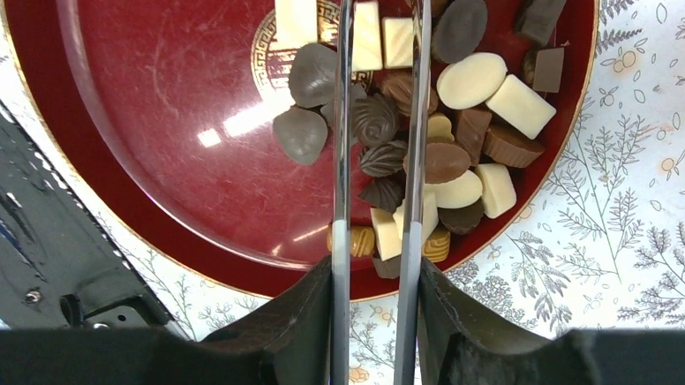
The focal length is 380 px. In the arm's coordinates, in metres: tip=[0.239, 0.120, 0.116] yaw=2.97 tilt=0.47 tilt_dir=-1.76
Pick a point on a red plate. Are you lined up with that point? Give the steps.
Red plate: pixel (175, 65)
Where the gripper would land: (375, 188)
Offset right in the picture ~ -0.116 m
Offset up in the picture ~ 0.069 m
Picture right, in the arm's axes = (cos(yaw), sin(yaw)) = (cos(2.97), sin(2.97)) = (-0.985, 0.171)
Picture up, in the arm's axes = (-sin(yaw), cos(yaw)) = (-0.171, -0.985)
Move = offset right * picture right + offset up * picture up = -0.116 * (-0.985, 0.171) + 0.069 * (-0.171, -0.985) = (0.102, -0.088) m
Target = tip + move = (0.239, 0.120) + (0.102, -0.088) = (0.341, 0.032) m
Length of the move = sqrt(0.102**2 + (-0.088)**2) = 0.135 m
Lined up (within 0.02 m)? 0.135 >= 0.02, so no
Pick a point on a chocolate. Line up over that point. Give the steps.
Chocolate: pixel (461, 26)
Where the gripper would land: (375, 188)
Offset right in the picture ~ 0.045 m
Offset up in the picture ~ 0.088 m
Picture right, in the arm's axes = (cos(yaw), sin(yaw)) = (cos(2.97), sin(2.97)) = (-0.985, 0.171)
Picture up, in the arm's axes = (-sin(yaw), cos(yaw)) = (-0.171, -0.985)
Move = offset right * picture right + offset up * picture up = 0.045 * (-0.985, 0.171) + 0.088 * (-0.171, -0.985) = (-0.059, -0.079) m
Target = tip + move = (0.239, 0.120) + (-0.059, -0.079) = (0.180, 0.041) m
Length of the move = sqrt((-0.059)**2 + (-0.079)**2) = 0.099 m
Lined up before the move (within 0.02 m)? 0.099 >= 0.02, so no
